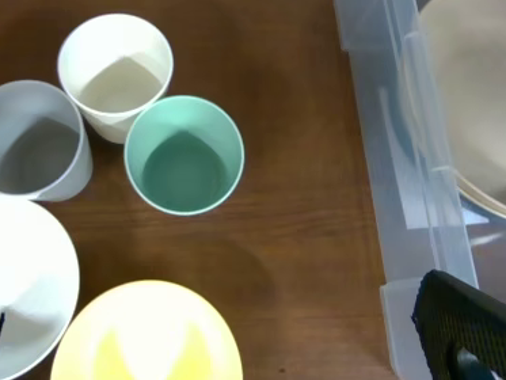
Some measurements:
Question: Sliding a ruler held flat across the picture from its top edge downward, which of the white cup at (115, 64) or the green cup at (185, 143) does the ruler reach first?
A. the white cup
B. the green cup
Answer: A

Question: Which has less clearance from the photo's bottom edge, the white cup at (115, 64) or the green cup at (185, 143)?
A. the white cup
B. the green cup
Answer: B

